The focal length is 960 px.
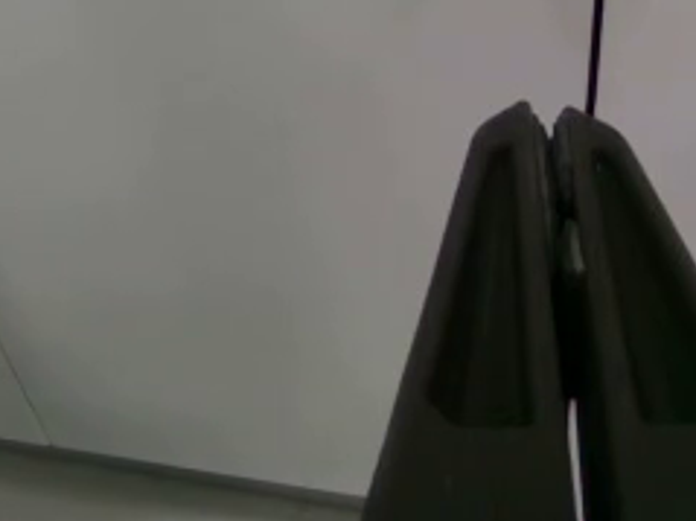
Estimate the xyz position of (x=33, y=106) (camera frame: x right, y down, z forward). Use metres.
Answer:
(-0.162, -0.081, 0.523)

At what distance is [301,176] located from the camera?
1.651 feet

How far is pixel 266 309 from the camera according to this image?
1.942ft

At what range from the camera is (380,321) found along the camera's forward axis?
0.570 metres

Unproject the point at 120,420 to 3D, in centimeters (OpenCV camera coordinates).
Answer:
(-15.8, 11.4, 72.8)

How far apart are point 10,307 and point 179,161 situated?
21.1 centimetres

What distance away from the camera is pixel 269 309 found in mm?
591

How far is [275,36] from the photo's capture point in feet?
1.454

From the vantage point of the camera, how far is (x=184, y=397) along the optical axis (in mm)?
686

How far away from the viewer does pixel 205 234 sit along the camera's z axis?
557 millimetres

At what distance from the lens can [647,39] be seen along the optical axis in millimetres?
385

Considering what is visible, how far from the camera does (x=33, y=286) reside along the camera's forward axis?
2.104 feet

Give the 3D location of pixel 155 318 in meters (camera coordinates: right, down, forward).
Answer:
(-0.117, 0.037, 0.628)

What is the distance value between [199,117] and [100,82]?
0.173 feet
